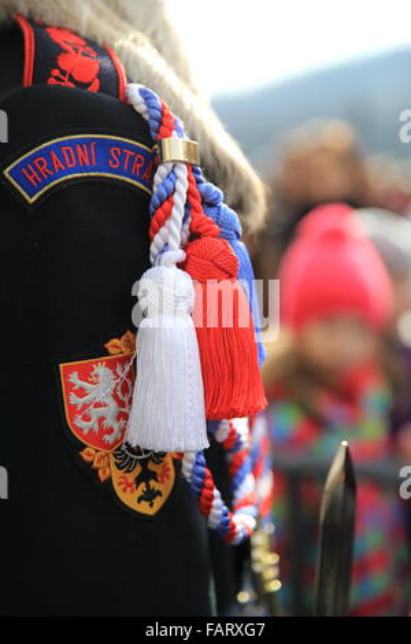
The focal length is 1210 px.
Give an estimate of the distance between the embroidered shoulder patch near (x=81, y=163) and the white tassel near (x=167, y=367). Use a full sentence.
As the crow flies, the embroidered shoulder patch near (x=81, y=163) to the white tassel near (x=167, y=367) is 4.4in.
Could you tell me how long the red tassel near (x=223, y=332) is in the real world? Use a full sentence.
At its longest, the red tassel near (x=223, y=332) measures roughly 3.7in.
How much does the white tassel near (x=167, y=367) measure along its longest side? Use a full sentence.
The real-world length of the white tassel near (x=167, y=367) comes to approximately 3.6in.
